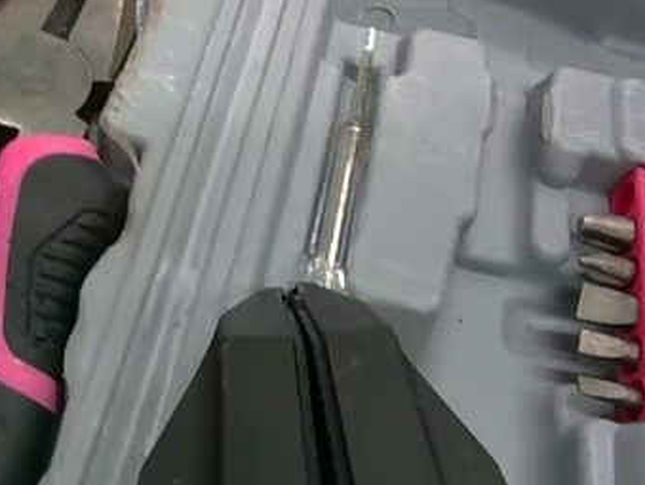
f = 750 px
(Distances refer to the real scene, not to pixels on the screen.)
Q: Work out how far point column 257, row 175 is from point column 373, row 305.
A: About 0.028 m
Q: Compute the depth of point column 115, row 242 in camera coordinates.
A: About 0.116 m
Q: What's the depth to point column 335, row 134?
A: About 0.132 m
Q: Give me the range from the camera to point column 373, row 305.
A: About 0.117 m
